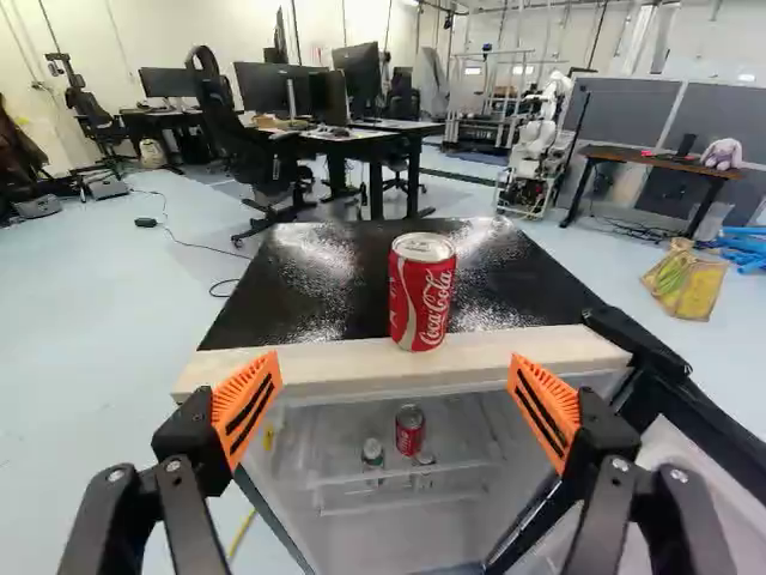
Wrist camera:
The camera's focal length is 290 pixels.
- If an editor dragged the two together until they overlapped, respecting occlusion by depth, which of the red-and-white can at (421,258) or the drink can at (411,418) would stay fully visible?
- the red-and-white can
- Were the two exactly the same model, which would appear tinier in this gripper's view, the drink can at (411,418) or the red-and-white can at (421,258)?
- the drink can
